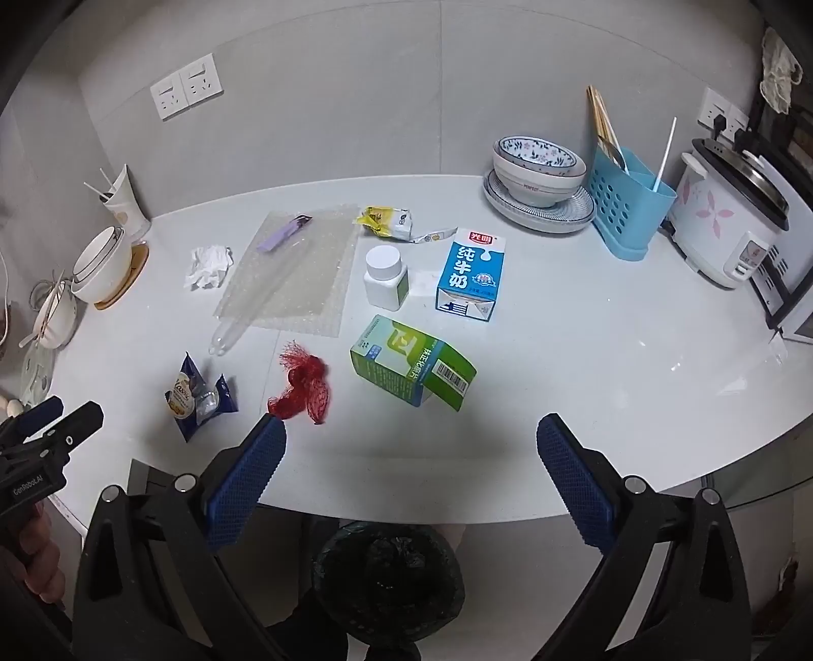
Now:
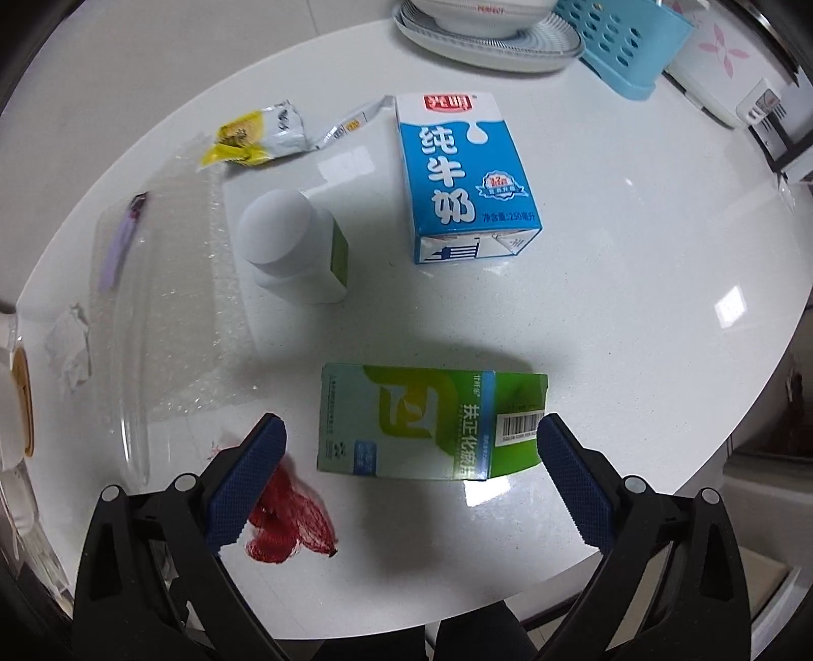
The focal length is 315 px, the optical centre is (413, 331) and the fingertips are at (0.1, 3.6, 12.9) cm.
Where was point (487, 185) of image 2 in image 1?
[478, 277]
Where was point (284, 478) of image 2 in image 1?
[321, 370]
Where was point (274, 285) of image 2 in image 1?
[369, 283]
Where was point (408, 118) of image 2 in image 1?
[458, 240]
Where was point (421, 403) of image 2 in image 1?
[408, 341]
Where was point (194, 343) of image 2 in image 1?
[308, 299]
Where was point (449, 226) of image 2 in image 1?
[452, 287]
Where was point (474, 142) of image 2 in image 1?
[482, 259]
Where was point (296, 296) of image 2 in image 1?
[375, 300]
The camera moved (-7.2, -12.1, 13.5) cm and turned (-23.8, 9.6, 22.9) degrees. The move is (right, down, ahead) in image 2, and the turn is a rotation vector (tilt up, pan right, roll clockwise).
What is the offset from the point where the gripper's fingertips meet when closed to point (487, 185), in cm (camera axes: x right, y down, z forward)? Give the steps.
In image 1: (478, 277)
Lens distortion: noticeable, but triangulation still works here
With the camera's turn undone = (478, 277) rotated by (23.8, -9.6, -22.9) degrees = (372, 113)
Parallax in x = 372 - 487 = -115 px
Pixels from centre = 372 - 413 = -41 px
Depth = (focal length × move right - pixels from centre × move ahead) / parallax = (315 × (-7.2) - (-41) × 13.5) / (-115) = (-2268 - (-553.5)) / (-115) = -1714.5 / (-115) = 14.9 cm
Right of the camera ≈ 3.9 cm
Down from the camera ≈ -7.6 cm
Offset = (right, down, depth) - fingertips = (3.9, -7.6, 14.9) - (0.1, 3.6, 12.9) = (3.8, -11.2, 2.0) cm
Between the fingers? no
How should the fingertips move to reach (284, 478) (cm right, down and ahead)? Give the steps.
In image 1: (321, 370)
Lens distortion: too large to triangulate
Depth by eye ≈ 15.1 cm
Right of the camera ≈ -7.2 cm
Down from the camera ≈ 8.2 cm
Offset = (right, down, depth) - fingertips = (-7.2, 8.2, 15.1) - (0.1, 3.6, 12.9) = (-7.3, 4.6, 2.2) cm
Between the fingers? no
